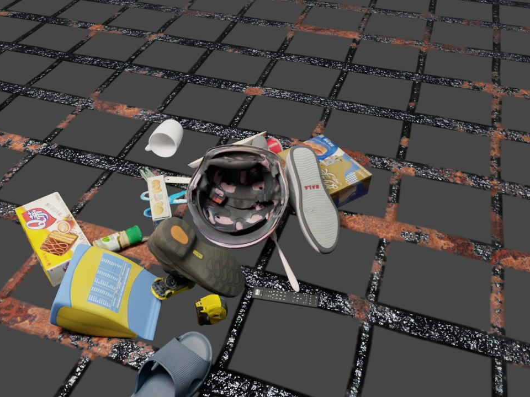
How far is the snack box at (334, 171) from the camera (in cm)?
132.3
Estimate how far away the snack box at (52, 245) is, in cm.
118.1
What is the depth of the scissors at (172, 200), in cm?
129.2
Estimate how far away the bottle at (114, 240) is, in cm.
118.2
